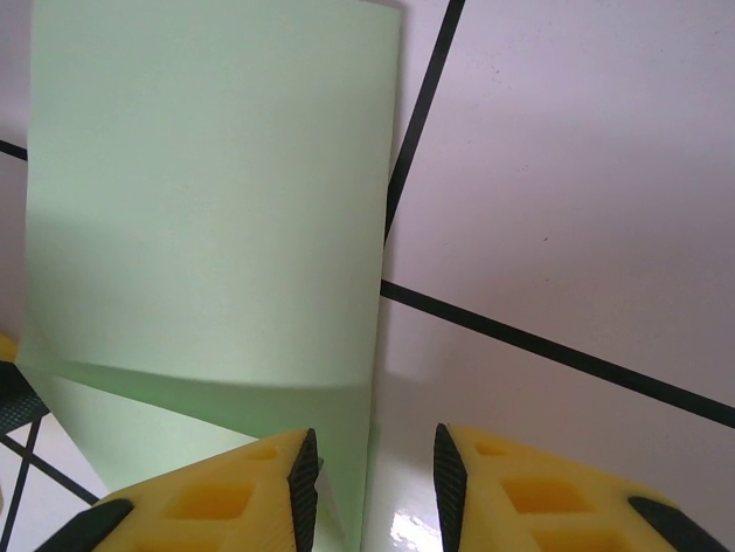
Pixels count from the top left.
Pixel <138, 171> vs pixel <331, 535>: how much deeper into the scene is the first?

Approximately 24 millimeters.

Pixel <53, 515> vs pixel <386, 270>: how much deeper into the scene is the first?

Approximately 38 millimeters.

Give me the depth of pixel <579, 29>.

Approximately 103 millimeters.

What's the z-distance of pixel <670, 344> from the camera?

Approximately 96 millimeters.

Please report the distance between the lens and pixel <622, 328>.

Approximately 99 millimeters.

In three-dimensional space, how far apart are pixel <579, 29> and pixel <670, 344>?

Approximately 72 millimeters.

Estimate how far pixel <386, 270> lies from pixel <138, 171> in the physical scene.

Approximately 87 millimeters.

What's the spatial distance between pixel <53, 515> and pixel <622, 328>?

Approximately 187 millimeters.

